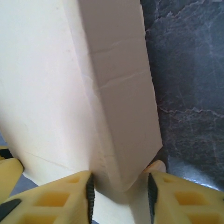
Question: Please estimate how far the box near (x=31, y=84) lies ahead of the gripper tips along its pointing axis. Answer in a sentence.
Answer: The fingertips would come level with the box near (x=31, y=84) after a forward move of 27 millimeters.

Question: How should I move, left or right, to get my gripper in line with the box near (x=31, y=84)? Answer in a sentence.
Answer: To center on the box near (x=31, y=84), the arm must translate left.

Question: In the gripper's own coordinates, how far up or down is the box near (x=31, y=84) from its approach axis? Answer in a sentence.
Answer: The end-effector-frame vertical offset from the gripper line to the box near (x=31, y=84) comes out to 42 millimeters up.

